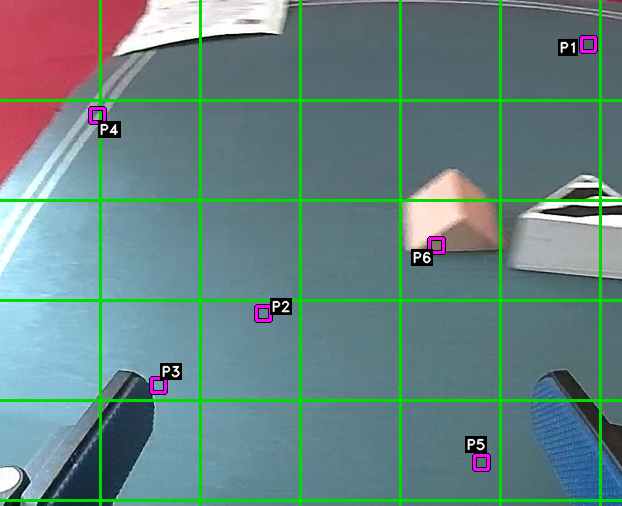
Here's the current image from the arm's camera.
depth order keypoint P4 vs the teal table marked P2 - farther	keypoint P4
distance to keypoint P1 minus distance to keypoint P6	11.7 cm
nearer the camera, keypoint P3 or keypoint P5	keypoint P5
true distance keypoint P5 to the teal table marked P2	9.7 cm
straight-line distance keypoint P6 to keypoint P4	25.1 cm
